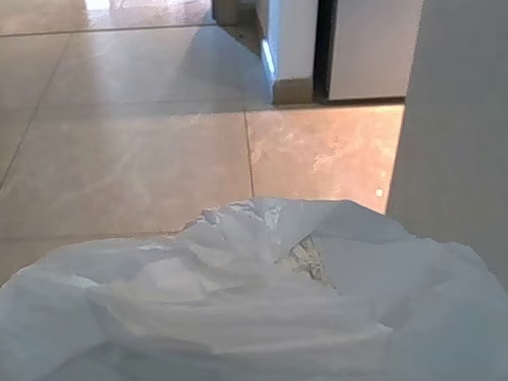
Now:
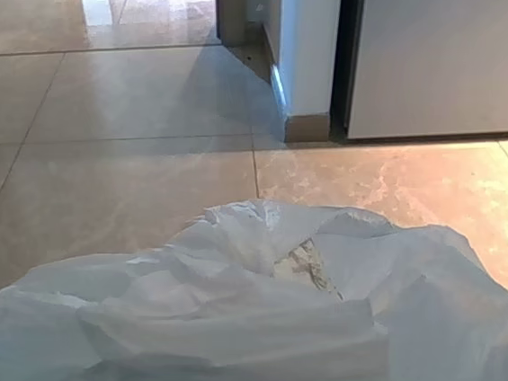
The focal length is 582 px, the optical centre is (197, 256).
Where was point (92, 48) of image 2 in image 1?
[97, 28]
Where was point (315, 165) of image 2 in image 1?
[299, 123]
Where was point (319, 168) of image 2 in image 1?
[303, 125]
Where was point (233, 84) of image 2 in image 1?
[226, 58]
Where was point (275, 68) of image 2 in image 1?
[264, 43]
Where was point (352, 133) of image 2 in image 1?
[333, 95]
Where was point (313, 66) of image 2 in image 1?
[297, 34]
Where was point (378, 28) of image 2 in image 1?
out of view
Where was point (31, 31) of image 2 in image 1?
[40, 14]
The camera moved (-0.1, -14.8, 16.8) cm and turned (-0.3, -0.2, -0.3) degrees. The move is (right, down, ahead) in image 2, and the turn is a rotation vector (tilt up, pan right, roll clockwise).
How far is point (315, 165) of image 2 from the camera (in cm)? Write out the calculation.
Same point in image 1: (299, 123)
Lens distortion: small
Corrected for the turn = (299, 123) rotated by (0.3, 0.2, 0.3) degrees = (302, 120)
Parallax in y = 120 − 165 = -45 px
Pixels from centre = 120 − 256 = -136 px
Depth = (focal length × move down − pixels from centre × move ahead) ÷ parallax = (582 × (-14.8) − (-136) × 16.8) ÷ (-45) = (-8613.6 − (-2284.8)) ÷ (-45) = -6328.8 ÷ (-45) = 140.6 cm
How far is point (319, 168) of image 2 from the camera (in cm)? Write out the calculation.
Same point in image 1: (303, 125)
Lens distortion: small
Corrected for the turn = (303, 125) rotated by (0.3, 0.2, 0.3) degrees = (306, 122)
Parallax in y = 122 − 168 = -46 px
Pixels from centre = 122 − 256 = -134 px
Depth = (focal length × move down − pixels from centre × move ahead) ÷ parallax = (582 × (-14.8) − (-134) × 16.8) ÷ (-46) = (-8613.6 − (-2251.2)) ÷ (-46) = -6362.4 ÷ (-46) = 138.3 cm
